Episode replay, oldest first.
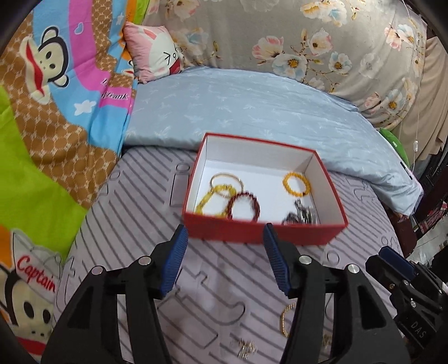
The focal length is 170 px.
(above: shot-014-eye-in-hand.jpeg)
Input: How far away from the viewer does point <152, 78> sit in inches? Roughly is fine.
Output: 26 inches.
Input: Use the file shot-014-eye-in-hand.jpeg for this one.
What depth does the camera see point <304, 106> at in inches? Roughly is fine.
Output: 26 inches.
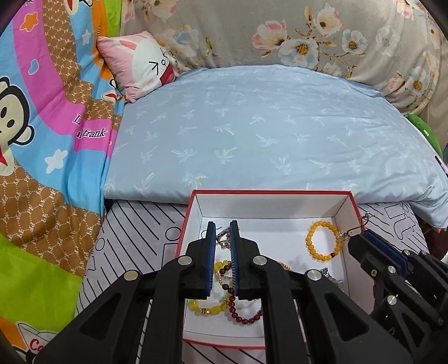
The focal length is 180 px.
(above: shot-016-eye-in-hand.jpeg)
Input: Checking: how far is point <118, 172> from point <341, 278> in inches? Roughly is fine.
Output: 17 inches.
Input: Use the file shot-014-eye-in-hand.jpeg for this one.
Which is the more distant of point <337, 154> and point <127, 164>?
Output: Point <337, 154>.
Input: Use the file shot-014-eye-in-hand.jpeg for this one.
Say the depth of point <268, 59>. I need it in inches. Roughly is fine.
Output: 32 inches.
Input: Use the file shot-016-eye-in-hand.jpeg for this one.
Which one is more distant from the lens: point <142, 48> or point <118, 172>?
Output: Point <142, 48>.
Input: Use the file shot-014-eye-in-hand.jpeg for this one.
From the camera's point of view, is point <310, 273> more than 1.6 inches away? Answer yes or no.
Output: Yes.
